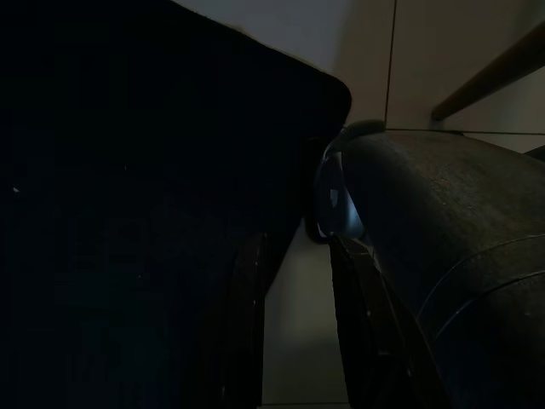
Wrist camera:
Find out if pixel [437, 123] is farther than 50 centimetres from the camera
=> Yes
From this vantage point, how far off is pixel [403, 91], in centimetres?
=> 58.8
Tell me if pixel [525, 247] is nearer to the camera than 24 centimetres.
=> Yes
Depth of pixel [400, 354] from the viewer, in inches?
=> 2.6
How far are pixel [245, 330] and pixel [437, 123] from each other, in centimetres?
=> 62.4
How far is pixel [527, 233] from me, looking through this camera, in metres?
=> 0.117
